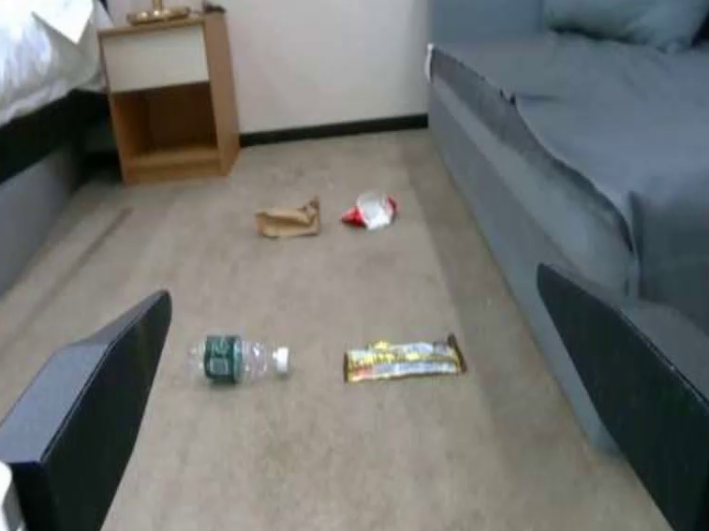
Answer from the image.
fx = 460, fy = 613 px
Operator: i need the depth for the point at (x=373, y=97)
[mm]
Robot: roughly 1955 millimeters
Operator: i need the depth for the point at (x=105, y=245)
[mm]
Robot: roughly 1300 millimeters
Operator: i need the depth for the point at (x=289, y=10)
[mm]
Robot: roughly 1832 millimeters
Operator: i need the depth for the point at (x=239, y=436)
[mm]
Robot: roughly 721 millimeters
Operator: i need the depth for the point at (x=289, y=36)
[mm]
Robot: roughly 1863 millimeters
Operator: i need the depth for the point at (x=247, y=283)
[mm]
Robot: roughly 1086 millimeters
